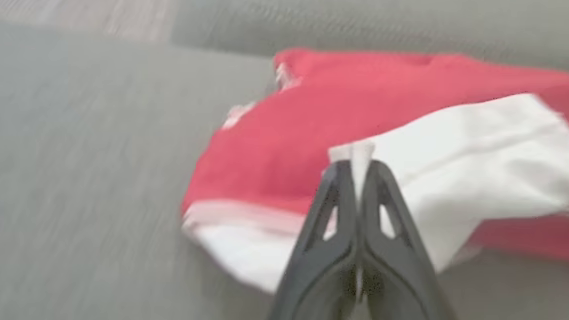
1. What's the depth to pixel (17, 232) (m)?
0.19
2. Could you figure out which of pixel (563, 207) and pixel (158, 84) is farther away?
pixel (158, 84)
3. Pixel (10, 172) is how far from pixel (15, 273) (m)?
0.05
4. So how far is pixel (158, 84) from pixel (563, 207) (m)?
0.21
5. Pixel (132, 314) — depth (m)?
0.17
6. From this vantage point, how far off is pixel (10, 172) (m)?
0.21
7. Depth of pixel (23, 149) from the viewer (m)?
0.22
